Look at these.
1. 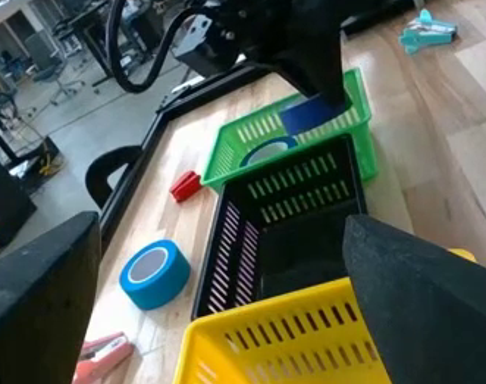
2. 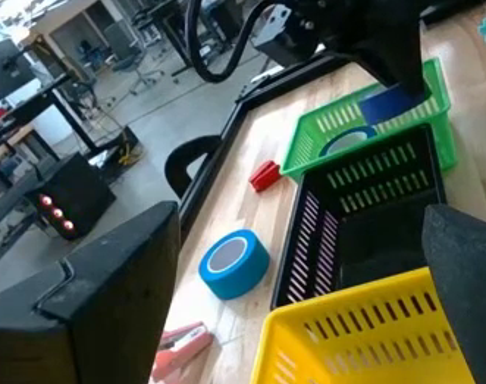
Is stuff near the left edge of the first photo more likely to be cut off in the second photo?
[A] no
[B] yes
[A]
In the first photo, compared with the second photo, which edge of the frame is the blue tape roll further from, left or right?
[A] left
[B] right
[B]
